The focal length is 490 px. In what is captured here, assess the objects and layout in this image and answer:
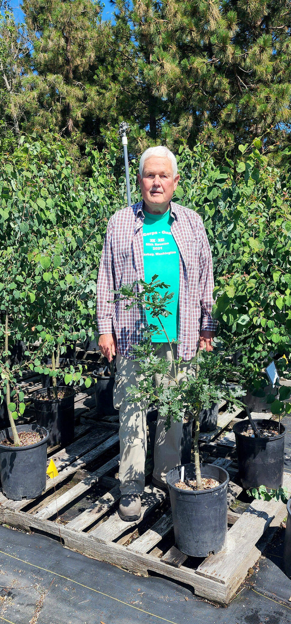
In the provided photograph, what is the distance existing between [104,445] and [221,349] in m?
1.23

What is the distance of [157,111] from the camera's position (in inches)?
352

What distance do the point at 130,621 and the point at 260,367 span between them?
118cm

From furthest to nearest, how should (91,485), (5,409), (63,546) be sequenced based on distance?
(5,409) → (91,485) → (63,546)

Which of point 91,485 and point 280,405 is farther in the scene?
point 91,485

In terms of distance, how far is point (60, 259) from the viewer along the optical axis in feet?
7.63

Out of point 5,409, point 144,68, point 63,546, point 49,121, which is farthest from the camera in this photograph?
point 49,121

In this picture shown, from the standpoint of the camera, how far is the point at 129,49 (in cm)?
952

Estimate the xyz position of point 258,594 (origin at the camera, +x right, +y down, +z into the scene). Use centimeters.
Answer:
(45, 112, 193)

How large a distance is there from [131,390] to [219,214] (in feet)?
4.97

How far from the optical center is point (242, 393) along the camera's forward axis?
1.96 meters

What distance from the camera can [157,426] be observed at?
2589 mm

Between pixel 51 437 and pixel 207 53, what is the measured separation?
7087 millimetres

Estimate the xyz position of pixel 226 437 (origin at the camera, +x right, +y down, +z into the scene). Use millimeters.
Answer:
(555, 855, 3332)

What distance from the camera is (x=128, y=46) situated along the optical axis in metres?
9.30

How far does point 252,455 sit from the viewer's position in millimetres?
2611

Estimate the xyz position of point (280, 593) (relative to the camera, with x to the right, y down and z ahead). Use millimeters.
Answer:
(536, 1116, 1931)

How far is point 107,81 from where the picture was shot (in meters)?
9.78

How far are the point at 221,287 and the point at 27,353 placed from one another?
1253mm

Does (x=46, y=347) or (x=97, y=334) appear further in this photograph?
(x=97, y=334)

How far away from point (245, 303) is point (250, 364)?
37cm

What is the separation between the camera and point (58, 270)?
255 cm

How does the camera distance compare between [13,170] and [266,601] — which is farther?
[13,170]
